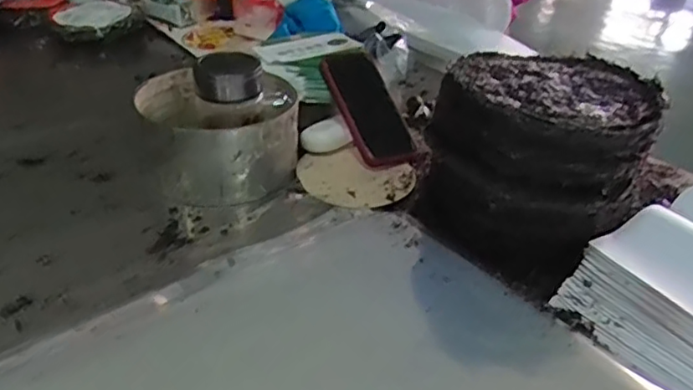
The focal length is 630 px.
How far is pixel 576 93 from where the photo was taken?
0.62 m

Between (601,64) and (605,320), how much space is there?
11.46 inches

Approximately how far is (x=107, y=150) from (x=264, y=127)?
9.91 inches

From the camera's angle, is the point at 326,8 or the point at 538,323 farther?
the point at 326,8

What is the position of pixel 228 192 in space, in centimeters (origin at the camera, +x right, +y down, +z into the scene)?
(-13.5, -0.2, 71.9)

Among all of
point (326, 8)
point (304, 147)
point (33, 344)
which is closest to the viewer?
point (33, 344)

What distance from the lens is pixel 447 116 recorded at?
606 millimetres

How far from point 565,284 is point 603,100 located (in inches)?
7.12

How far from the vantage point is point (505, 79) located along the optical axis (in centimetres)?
64.1

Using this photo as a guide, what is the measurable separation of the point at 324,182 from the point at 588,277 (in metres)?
0.31

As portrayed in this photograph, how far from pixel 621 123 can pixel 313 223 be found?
32.4cm

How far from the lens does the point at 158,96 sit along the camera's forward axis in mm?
787

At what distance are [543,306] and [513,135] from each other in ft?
0.52

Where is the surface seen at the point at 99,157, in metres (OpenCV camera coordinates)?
(-0.314, -0.047, 0.797)

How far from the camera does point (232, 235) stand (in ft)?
2.19

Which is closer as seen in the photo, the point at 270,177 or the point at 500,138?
the point at 500,138

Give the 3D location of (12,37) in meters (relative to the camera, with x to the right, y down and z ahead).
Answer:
(-0.637, -0.301, 1.197)

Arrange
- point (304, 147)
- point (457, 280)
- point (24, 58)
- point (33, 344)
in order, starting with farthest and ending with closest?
1. point (24, 58)
2. point (304, 147)
3. point (457, 280)
4. point (33, 344)

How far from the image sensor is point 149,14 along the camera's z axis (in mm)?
1228

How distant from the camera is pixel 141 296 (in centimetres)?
58.3

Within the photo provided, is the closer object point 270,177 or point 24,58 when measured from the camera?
point 270,177

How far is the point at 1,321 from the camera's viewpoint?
1.801 ft

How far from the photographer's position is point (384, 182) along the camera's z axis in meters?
0.75
